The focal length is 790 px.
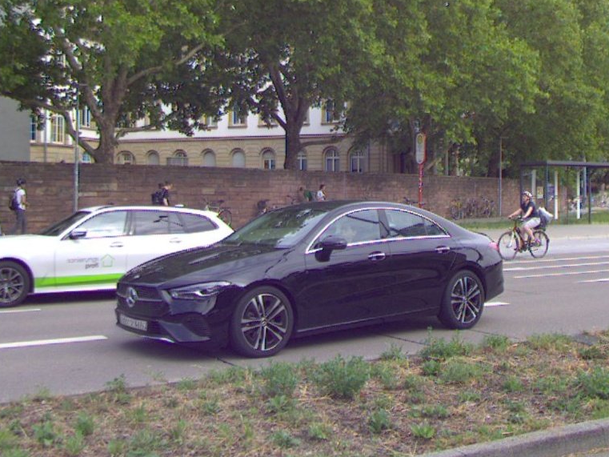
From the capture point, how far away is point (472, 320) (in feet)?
29.6

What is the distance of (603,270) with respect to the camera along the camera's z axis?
14.9 m

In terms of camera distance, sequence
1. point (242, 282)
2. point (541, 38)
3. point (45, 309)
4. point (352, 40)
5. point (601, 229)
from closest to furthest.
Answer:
point (242, 282)
point (45, 309)
point (352, 40)
point (601, 229)
point (541, 38)

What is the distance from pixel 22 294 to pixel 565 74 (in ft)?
115

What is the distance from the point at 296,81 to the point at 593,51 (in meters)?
19.1

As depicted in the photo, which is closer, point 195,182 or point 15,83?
point 15,83

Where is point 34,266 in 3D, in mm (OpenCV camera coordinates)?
(-3981, 525, 11735)

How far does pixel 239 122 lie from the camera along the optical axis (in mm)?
67769

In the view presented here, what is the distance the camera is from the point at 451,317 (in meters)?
9.25

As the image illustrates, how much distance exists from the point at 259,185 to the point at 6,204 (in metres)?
11.0

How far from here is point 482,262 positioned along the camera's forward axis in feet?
30.1

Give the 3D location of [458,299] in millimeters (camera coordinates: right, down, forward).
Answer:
(1771, 777, 9120)

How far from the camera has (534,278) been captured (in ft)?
45.2

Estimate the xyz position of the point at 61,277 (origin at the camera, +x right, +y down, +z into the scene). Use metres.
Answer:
(-3.63, 0.69, 11.91)

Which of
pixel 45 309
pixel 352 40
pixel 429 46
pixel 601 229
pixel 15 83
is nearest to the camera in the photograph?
pixel 45 309

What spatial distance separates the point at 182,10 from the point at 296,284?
14.6 m

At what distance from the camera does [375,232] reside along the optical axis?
8587 millimetres

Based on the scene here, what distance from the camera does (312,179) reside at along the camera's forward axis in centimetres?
3301

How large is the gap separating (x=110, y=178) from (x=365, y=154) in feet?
129

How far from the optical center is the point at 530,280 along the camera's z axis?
44.1 ft

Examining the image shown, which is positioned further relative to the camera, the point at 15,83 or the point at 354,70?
the point at 354,70

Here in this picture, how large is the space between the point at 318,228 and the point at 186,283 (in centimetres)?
249
